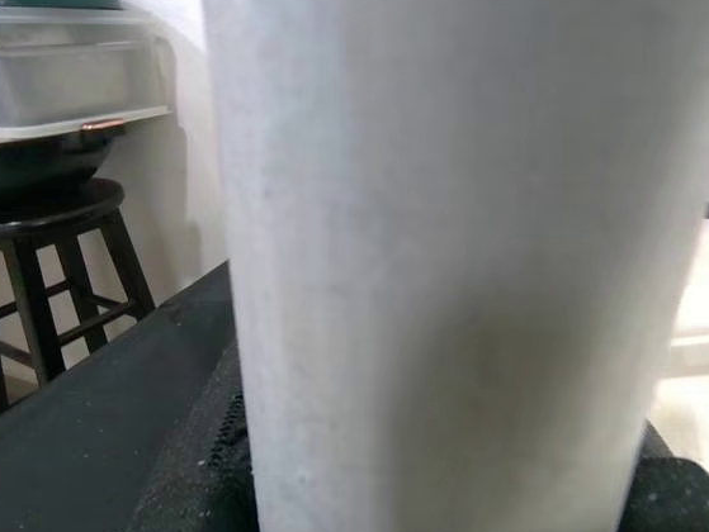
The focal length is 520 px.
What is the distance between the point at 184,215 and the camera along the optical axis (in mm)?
916

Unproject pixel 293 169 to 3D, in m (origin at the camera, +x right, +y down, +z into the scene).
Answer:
(-0.005, -0.009, 0.046)

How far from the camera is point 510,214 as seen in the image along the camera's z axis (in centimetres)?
4.5

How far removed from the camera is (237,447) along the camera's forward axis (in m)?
0.063

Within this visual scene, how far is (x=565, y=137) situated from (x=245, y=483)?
0.171 feet

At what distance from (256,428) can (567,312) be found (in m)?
0.037

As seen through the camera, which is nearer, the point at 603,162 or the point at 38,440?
the point at 603,162

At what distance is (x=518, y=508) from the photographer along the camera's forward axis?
59 mm

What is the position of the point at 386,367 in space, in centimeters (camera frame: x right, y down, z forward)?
(0.3, 1.0, 5.2)

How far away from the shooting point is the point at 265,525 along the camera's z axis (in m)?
0.062

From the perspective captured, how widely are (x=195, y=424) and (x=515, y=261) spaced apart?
0.153ft

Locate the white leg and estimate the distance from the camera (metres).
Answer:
(447,251), 0.046 metres

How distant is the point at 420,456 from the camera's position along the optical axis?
0.183 ft

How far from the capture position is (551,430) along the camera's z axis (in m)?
0.055

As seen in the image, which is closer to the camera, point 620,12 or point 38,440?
point 620,12

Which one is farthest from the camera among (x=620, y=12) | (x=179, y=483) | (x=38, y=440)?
(x=38, y=440)

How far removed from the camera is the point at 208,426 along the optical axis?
66 mm
